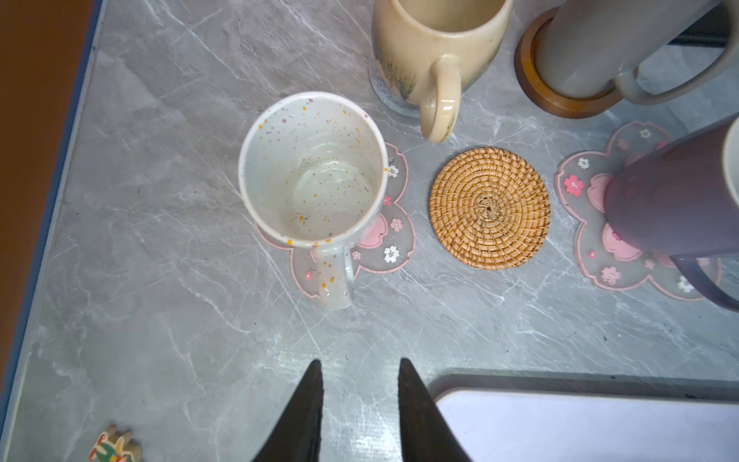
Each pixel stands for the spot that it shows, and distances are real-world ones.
| distance from the point at x=497, y=310 to the point at x=161, y=382 | 30.6 cm |
| pixel of the tan rattan coaster | x=489, y=208 |
| white speckled mug pixel | x=312, y=172 |
| pink flower-shaped coaster pixel | x=394, y=244 |
